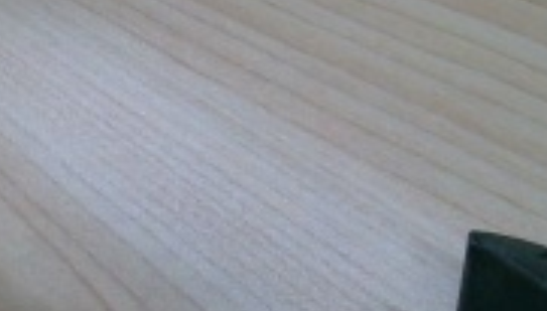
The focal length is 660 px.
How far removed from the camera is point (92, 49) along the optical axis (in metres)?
0.136

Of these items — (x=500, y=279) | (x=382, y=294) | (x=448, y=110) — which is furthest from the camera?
(x=448, y=110)

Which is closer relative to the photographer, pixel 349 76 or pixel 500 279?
pixel 500 279

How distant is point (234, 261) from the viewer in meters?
0.114

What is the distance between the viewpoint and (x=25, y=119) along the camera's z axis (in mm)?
124

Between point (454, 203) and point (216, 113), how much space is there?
0.156 ft

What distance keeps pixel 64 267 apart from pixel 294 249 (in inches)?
1.58

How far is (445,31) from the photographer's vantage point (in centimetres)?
15.3

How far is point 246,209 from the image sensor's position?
12.0 cm

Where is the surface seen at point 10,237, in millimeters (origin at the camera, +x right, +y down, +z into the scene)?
(-46, 14, 109)

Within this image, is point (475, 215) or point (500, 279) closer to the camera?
point (500, 279)

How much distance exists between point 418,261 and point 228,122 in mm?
44

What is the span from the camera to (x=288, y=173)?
126mm

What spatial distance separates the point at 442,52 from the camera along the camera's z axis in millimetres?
149

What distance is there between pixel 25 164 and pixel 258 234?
0.148 feet

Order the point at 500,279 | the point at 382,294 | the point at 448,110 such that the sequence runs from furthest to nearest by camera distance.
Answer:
the point at 448,110
the point at 382,294
the point at 500,279

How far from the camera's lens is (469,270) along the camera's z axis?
91 millimetres

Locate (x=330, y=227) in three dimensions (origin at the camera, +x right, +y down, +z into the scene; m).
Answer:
(0.010, 0.013, 0.121)

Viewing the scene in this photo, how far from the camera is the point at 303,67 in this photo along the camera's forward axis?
5.57 inches

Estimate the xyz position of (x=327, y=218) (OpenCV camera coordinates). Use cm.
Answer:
(0.9, 1.2, 12.1)

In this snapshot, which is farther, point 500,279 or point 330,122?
point 330,122

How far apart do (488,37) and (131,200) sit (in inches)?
3.38

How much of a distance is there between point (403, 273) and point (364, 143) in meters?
0.027
